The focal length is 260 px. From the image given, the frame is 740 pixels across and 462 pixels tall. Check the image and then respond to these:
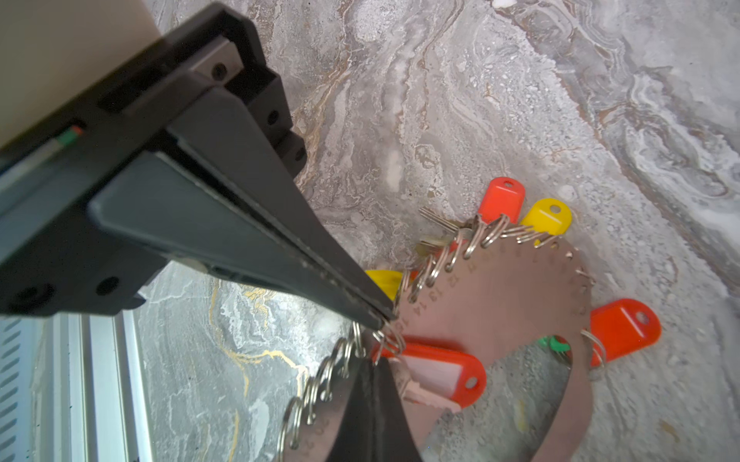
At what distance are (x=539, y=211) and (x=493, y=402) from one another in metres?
0.10

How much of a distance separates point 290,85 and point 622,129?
0.27m

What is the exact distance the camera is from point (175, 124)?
0.221ft

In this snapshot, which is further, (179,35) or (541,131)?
(541,131)

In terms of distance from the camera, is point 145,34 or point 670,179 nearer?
point 145,34

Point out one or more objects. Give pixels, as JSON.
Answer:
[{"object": "keyring", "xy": [500, 299]}]

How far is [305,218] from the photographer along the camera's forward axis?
7.7 centimetres

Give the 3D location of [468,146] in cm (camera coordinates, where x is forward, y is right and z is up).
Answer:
(19.1, 7.0, 5.3)

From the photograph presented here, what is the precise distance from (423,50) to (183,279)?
0.881 feet

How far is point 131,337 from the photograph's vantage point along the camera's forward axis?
0.20m

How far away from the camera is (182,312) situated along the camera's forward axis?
0.20 m

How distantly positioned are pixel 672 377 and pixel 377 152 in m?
0.21

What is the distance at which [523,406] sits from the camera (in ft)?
0.45

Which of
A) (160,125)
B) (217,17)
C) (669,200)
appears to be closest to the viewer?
(160,125)

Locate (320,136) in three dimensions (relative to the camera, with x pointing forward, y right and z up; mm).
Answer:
(222, -44, 70)

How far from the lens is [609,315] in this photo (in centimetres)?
13.5

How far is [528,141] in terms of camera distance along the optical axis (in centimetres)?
18.3

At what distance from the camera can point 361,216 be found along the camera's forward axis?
191 mm
